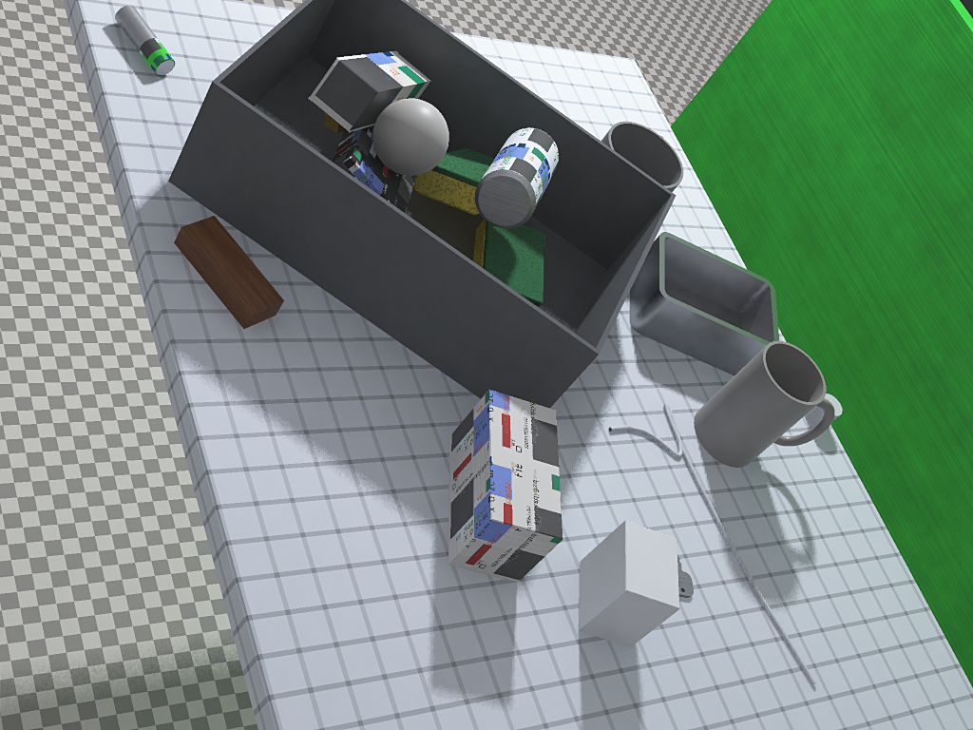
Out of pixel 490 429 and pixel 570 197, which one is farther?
pixel 570 197

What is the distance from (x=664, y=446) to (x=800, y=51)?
0.624 m

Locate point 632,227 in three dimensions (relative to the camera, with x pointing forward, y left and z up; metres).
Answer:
(1.289, -0.144, 0.136)

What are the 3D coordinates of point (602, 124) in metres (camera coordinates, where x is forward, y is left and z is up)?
(1.488, -0.133, 0.274)

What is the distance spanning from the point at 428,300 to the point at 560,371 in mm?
126

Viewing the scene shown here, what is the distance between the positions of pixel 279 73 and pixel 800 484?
64.2 centimetres

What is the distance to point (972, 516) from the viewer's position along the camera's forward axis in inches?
55.11

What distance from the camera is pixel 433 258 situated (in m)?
1.067

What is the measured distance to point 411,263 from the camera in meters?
1.079

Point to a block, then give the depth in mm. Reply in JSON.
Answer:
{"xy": [628, 585], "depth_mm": 1001}

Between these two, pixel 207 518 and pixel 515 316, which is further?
pixel 515 316

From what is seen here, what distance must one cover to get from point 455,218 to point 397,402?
0.810 feet

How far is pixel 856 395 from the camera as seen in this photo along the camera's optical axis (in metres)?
1.525

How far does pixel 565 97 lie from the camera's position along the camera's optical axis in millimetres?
1485

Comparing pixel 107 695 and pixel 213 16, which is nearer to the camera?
pixel 213 16

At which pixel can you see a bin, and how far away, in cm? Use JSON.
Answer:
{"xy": [707, 294], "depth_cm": 137.9}

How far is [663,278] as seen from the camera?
128.0 cm

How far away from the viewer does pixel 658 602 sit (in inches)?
39.61

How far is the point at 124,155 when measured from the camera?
1114 mm
